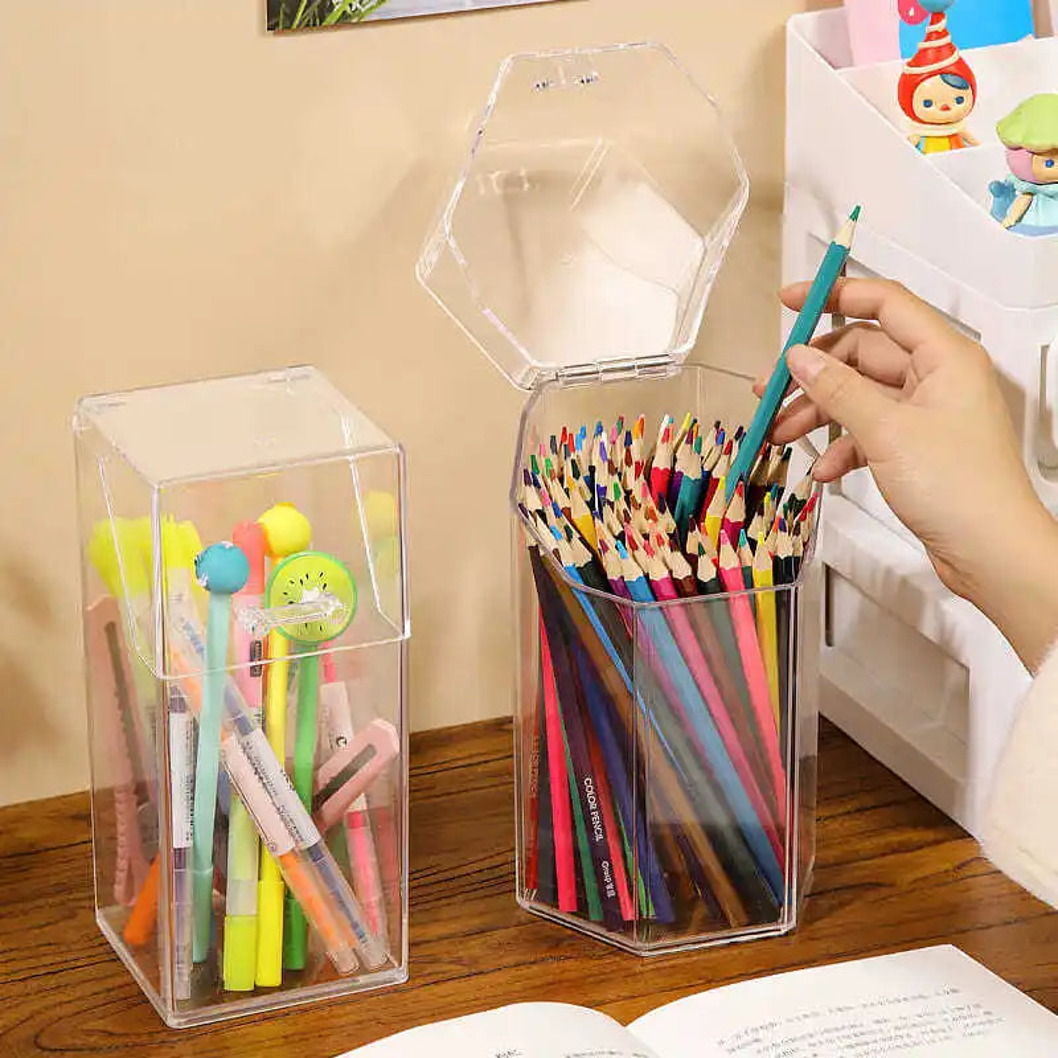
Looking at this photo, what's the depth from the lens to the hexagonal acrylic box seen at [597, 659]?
32 inches
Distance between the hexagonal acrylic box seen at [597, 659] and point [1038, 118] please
8 inches
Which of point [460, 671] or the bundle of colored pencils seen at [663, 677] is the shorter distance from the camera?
The bundle of colored pencils seen at [663, 677]
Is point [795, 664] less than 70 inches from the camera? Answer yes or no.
Yes
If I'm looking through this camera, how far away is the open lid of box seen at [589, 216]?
35 inches
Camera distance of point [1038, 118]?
32 inches
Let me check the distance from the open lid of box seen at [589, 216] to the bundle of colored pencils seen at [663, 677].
7 inches
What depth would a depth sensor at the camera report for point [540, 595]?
32 inches
